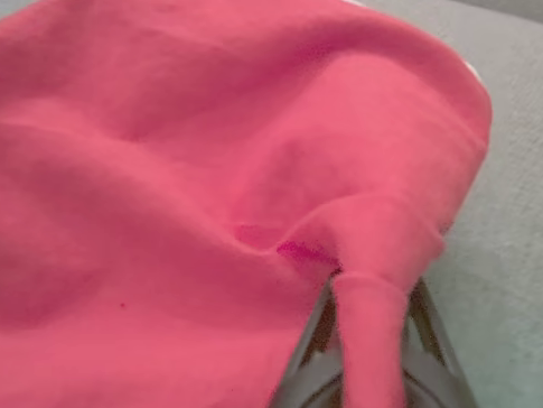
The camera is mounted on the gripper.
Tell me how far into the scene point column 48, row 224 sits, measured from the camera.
Measured from the camera, point column 48, row 224 is 5.0 inches away.
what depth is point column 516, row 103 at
The camera is separated from point column 516, row 103 by 8.9 inches.
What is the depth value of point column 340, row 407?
Measured from the camera, point column 340, row 407 is 2.9 inches away.
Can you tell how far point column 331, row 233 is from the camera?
The distance from the camera to point column 331, row 233 is 3.7 inches.
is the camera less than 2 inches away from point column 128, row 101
No
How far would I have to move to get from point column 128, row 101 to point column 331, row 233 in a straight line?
Between point column 128, row 101 and point column 331, row 233, the distance is 2.5 inches.
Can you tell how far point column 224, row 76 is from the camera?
In camera coordinates, point column 224, row 76 has a depth of 5.1 inches.
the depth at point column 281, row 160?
The distance between the lens and point column 281, row 160 is 4.4 inches.
